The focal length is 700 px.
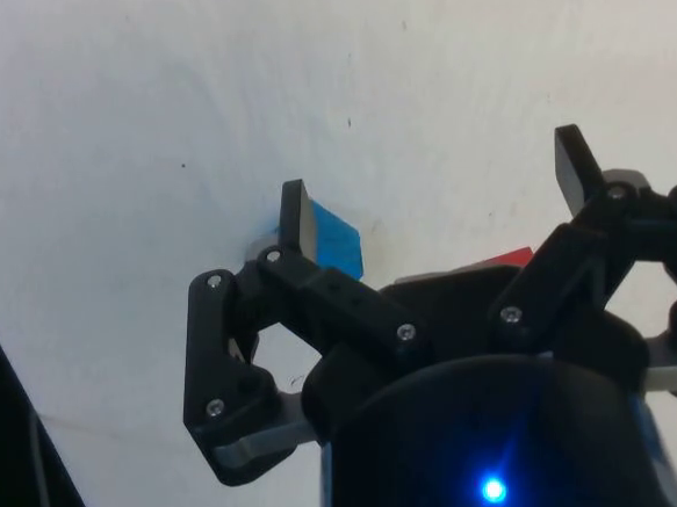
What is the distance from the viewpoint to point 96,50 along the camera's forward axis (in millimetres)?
420

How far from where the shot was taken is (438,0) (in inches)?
16.08

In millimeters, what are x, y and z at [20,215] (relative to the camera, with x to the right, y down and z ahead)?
(-218, -26, 489)

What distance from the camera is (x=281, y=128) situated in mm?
454

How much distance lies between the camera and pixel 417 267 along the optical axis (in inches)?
20.80

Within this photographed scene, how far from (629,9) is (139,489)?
0.59m

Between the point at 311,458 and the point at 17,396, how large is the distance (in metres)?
0.27

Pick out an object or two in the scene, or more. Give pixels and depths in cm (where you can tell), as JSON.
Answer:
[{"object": "red cube", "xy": [515, 259]}, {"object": "blue cube", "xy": [332, 239], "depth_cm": 47.1}]

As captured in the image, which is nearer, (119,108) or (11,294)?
(119,108)

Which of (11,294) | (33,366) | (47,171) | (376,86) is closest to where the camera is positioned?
(376,86)

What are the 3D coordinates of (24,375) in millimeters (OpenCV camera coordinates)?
(-258, 100, 586)

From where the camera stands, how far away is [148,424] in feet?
2.06

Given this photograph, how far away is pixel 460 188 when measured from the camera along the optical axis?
487 millimetres

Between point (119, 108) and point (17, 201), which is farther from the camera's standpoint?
point (17, 201)

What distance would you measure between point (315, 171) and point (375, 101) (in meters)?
0.06

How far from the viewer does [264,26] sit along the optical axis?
41.4cm

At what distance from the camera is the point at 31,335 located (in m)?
0.56

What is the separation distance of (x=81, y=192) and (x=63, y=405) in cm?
22.6
